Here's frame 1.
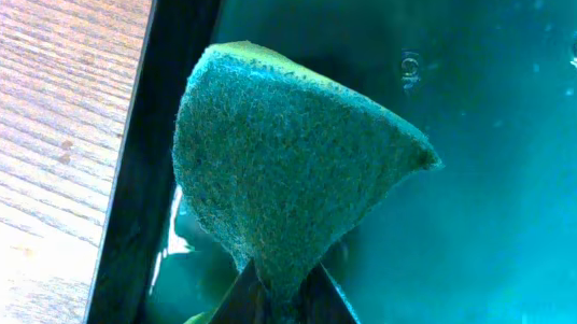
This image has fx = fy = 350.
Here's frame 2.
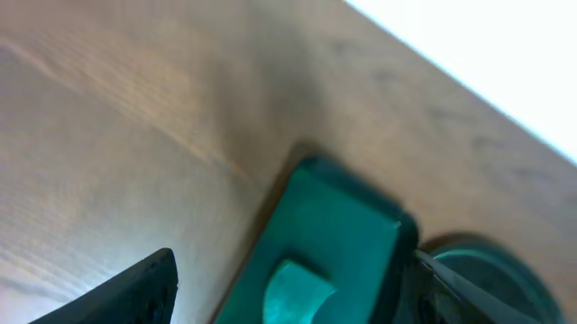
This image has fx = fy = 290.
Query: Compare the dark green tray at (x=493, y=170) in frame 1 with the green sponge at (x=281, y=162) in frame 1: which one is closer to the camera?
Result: the green sponge
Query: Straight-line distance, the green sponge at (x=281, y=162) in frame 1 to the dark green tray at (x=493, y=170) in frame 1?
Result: 3.7in
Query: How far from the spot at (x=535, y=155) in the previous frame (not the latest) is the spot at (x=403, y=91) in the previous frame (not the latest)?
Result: 2.2in
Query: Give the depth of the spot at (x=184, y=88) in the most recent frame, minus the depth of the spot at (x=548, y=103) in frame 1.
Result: 9.4in
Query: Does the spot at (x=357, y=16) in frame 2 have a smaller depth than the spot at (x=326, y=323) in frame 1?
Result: no
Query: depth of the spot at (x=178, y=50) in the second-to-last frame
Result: 4.9in
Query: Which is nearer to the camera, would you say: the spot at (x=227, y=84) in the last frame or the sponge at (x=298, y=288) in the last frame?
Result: the sponge at (x=298, y=288) in the last frame
